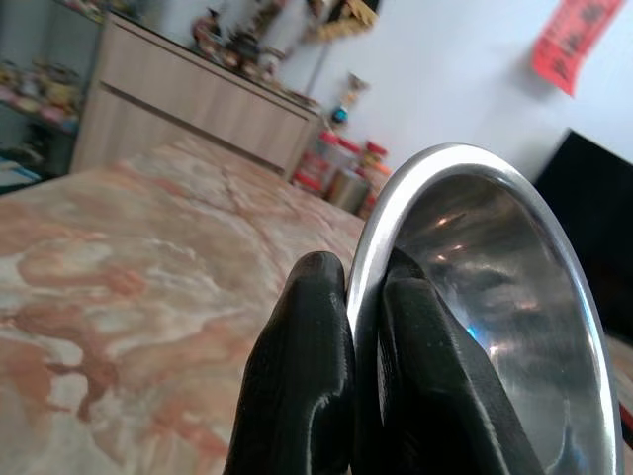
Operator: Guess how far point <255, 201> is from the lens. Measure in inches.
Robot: 30.2
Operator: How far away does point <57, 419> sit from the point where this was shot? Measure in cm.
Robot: 24.7
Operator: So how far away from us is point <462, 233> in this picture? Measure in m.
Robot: 0.147
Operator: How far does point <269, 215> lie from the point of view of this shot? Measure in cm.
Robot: 73.5
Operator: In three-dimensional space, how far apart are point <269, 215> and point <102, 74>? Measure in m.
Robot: 0.704
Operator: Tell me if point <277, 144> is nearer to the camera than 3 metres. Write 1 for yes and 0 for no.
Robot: 1
